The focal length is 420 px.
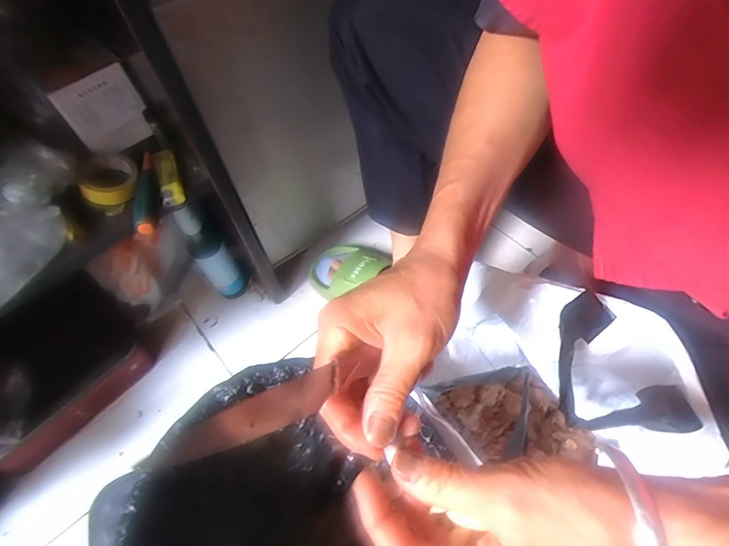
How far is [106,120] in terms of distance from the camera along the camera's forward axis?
17.39 inches

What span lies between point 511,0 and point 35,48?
1.802ft

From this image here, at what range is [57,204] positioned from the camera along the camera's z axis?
0.406 meters

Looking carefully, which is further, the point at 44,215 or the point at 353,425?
the point at 44,215

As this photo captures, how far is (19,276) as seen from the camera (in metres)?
0.393

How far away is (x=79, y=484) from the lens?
57.0 centimetres

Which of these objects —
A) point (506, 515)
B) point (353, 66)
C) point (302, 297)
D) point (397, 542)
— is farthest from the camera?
point (302, 297)

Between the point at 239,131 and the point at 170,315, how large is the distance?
35.5cm

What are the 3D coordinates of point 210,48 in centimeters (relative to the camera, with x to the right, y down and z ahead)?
(-14.9, -21.7, 41.0)

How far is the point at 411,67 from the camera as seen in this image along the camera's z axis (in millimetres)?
383

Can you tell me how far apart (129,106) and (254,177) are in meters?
0.166

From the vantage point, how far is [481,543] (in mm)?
202

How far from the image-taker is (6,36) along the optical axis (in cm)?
44.2

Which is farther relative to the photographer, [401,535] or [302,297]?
[302,297]

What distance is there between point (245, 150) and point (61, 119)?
189 mm

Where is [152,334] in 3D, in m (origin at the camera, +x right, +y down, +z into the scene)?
(-0.342, 0.098, 0.682)

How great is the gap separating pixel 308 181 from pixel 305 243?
0.113 m

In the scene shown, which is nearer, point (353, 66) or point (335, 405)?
point (335, 405)

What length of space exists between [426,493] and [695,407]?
0.771ft

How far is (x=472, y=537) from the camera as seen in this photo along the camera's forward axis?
0.210 metres

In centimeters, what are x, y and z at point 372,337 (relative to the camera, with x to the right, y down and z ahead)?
(0.4, 3.6, 23.8)

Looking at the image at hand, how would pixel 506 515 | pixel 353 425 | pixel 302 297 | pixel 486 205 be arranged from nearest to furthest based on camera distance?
1. pixel 506 515
2. pixel 353 425
3. pixel 486 205
4. pixel 302 297

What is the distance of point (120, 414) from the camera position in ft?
2.006
